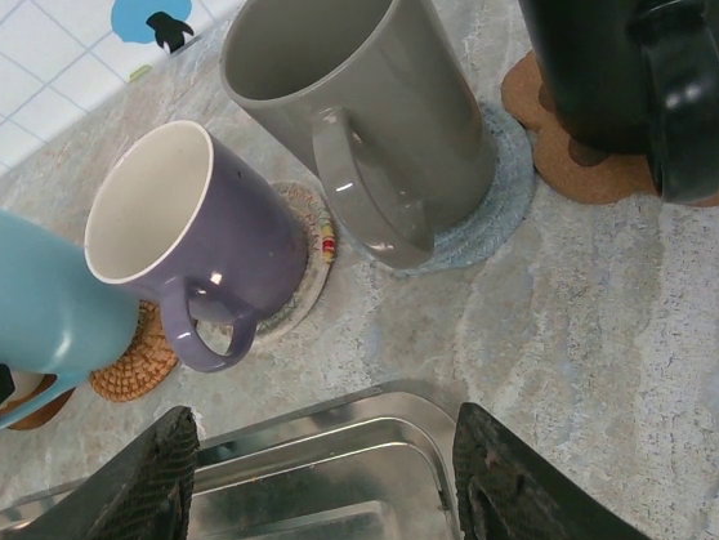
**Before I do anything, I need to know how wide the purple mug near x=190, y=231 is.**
In reality, the purple mug near x=190, y=231 is 0.080 meters wide.

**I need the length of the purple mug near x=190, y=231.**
In the real world, the longest dimension of the purple mug near x=190, y=231 is about 0.113 meters.

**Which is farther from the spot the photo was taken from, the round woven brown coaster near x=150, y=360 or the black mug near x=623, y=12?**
Measured from the camera, the farther of the round woven brown coaster near x=150, y=360 and the black mug near x=623, y=12 is the round woven brown coaster.

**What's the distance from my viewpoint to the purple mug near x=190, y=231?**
The purple mug near x=190, y=231 lies at roughly 0.210 meters from the camera.

